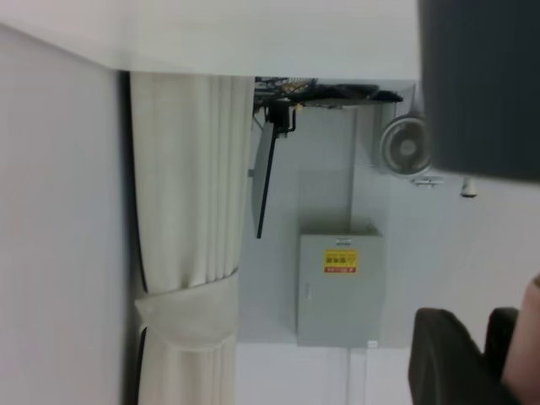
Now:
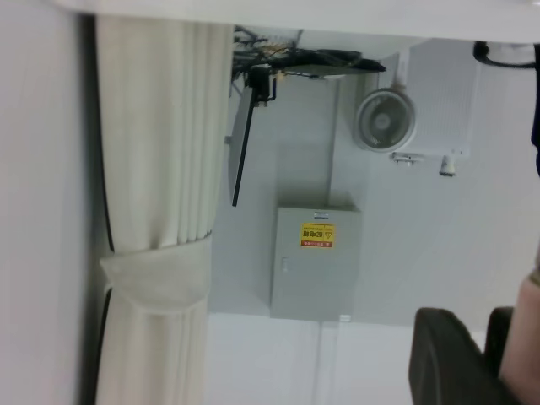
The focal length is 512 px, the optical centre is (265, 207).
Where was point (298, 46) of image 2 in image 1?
[317, 83]
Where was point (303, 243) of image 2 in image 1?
[326, 269]
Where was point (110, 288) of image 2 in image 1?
[145, 328]
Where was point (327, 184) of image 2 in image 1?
[348, 210]
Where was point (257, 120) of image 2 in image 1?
[279, 151]
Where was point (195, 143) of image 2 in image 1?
[221, 187]
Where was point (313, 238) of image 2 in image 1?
[336, 264]
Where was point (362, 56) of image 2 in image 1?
[380, 89]
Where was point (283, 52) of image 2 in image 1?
[303, 88]
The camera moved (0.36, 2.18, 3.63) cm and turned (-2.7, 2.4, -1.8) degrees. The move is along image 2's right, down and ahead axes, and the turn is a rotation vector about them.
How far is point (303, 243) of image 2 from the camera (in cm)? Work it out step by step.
Match in image 1: (326, 269)
Lens distortion: small
Corrected for the turn = (326, 269) rotated by (2.7, -2.4, 1.8) degrees = (303, 246)
Parallax in y = 246 − 243 = 3 px, too small to triangulate
Estimated depth ≈ 312.9 cm
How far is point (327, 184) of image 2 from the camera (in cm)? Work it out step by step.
Match in image 1: (348, 210)
Lens distortion: small
Corrected for the turn = (348, 210) rotated by (2.7, -2.4, 1.8) degrees = (326, 188)
Parallax in y = 188 − 184 = 4 px, too small to triangulate
Estimated depth ≈ 306.8 cm
